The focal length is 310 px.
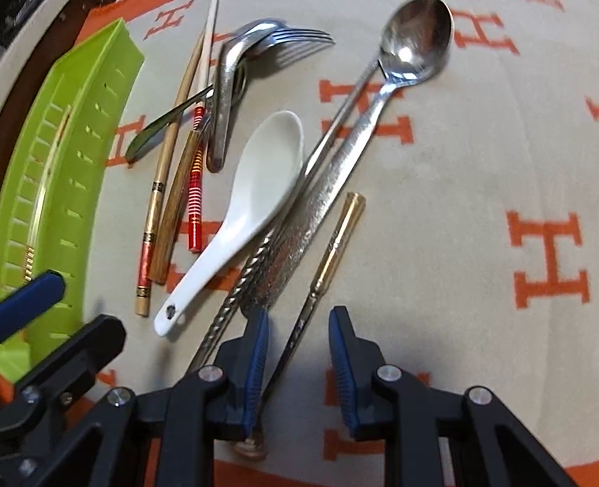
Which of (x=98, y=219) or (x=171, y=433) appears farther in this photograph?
(x=98, y=219)

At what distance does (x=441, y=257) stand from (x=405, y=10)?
0.138 metres

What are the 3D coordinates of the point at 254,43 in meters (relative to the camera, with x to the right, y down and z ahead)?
(-0.027, -0.117, 0.152)

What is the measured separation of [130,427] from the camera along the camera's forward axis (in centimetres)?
5.9

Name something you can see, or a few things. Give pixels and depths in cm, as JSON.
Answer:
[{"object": "thin gold-handled spoon", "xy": [337, 235], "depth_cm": 13.3}, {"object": "orange-bordered cream cloth", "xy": [547, 190], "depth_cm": 11.3}, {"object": "fork", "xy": [296, 38], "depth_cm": 15.9}, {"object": "white ceramic spoon", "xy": [257, 190], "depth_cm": 14.5}, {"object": "green tray", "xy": [96, 140], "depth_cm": 17.9}]

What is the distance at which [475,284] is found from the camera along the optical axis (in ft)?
0.380

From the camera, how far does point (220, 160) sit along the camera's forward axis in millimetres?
160

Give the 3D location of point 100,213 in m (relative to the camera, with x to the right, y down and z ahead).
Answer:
(-0.141, -0.020, 0.183)

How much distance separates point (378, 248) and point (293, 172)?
4.9 cm

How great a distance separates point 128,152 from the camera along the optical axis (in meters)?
0.180

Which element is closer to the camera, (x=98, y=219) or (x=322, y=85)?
(x=322, y=85)

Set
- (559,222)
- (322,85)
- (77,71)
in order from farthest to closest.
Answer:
1. (77,71)
2. (322,85)
3. (559,222)

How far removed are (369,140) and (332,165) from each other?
0.075ft

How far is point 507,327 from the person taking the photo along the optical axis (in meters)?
0.108

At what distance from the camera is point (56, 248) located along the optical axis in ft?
0.491

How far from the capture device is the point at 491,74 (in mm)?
131

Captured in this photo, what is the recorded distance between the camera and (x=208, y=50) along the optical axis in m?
0.185
